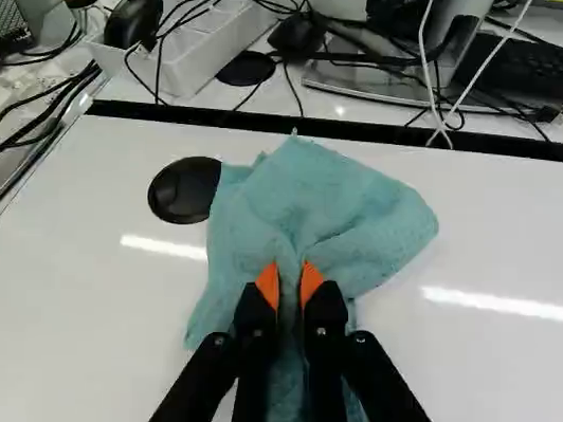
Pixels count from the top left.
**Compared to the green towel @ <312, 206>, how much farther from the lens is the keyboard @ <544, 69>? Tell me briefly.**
Looks like 0.093 metres.

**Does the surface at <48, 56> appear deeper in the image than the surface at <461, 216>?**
yes

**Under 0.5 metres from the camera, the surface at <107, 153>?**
yes

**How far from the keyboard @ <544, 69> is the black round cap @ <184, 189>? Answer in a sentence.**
That's roughly 0.459 metres.

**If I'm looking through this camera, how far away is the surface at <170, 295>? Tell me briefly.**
0.210 metres.

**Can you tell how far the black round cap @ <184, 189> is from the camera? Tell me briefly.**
Close to 0.270 metres.

